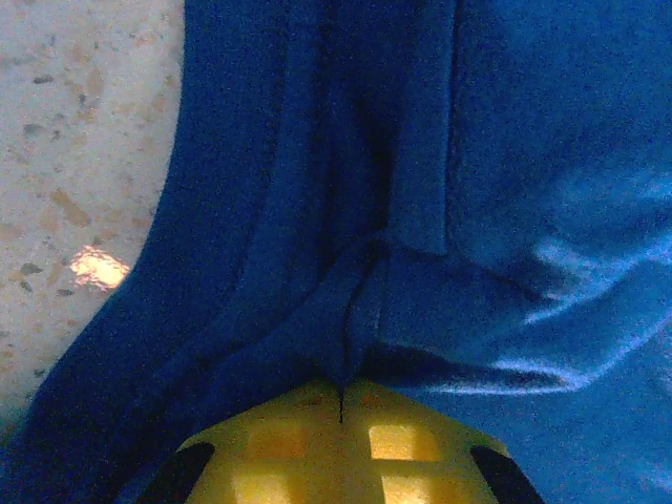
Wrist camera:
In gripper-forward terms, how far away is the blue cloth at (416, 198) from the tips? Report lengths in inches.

Looks like 0.4 inches.

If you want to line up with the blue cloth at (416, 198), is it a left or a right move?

Easy: right.

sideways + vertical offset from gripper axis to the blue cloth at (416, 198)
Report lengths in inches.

You'd move 0.6 inches to the right and 1.8 inches up.

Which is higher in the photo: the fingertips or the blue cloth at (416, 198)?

The blue cloth at (416, 198) is higher in the photo.

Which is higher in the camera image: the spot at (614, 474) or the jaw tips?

In the camera image, the jaw tips appear higher than the spot at (614, 474).

